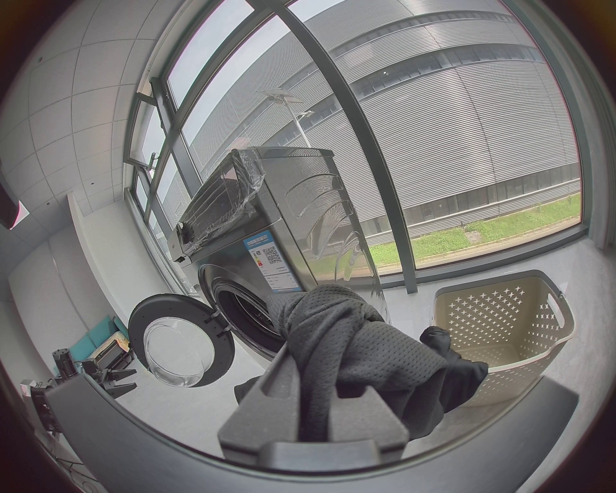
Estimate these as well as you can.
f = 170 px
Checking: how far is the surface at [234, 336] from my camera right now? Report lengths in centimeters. roughly 64.3 centimeters
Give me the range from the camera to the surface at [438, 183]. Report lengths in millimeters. roughly 695 millimeters
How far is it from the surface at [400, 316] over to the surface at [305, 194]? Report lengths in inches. roughly 32.2 inches
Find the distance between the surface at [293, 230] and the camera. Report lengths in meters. roughly 0.264 meters
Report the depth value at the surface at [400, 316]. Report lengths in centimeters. roughly 77.0 centimeters
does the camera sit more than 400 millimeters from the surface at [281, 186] no
